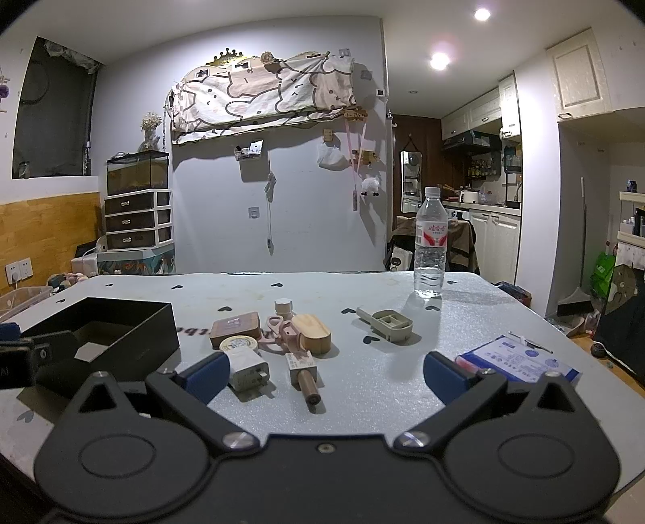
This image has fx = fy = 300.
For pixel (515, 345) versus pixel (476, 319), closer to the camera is pixel (515, 345).
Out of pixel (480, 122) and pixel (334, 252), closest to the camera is pixel (334, 252).
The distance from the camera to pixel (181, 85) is 1.21 metres.
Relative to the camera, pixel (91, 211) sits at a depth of 1.31 metres.
